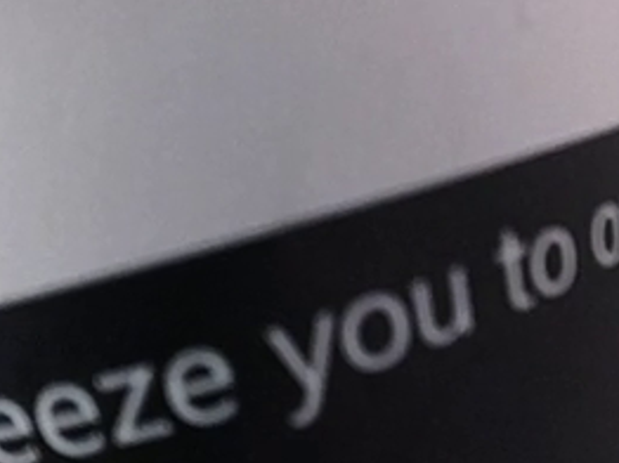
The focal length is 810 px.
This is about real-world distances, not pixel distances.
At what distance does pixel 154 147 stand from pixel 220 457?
0.057 ft

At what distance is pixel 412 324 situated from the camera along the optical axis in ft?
0.151

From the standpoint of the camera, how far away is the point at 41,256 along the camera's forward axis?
43mm

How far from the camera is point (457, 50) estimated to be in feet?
0.150

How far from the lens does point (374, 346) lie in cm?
4.5

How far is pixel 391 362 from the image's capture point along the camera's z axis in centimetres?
4.6

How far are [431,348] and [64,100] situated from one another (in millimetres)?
25

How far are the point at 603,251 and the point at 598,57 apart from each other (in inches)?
0.51

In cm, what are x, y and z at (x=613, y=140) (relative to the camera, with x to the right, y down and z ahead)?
(2.1, -0.6, 5.2)

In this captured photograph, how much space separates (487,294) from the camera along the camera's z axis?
0.155ft

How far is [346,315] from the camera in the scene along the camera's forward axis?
4.5cm

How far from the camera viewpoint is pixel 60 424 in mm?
44

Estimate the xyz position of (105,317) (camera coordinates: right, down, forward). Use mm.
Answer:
(-11, 5, 43)

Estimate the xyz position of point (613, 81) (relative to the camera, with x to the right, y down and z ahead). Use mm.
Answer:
(21, -10, 52)

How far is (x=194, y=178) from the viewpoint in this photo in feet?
0.140
